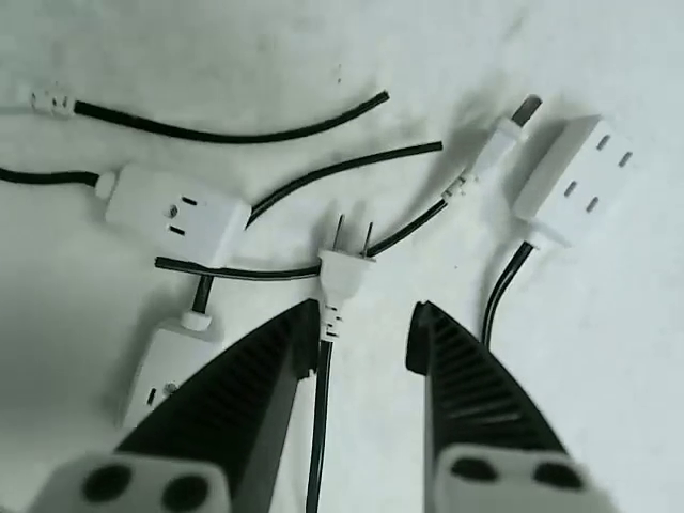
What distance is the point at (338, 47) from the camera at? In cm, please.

19.9 cm.

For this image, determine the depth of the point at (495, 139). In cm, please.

18.9 cm.

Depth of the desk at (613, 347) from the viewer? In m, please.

0.226 m.

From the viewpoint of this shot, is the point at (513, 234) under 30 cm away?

Yes.

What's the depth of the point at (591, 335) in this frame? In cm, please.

22.4 cm.

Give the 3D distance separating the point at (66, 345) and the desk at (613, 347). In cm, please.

24.6 cm.

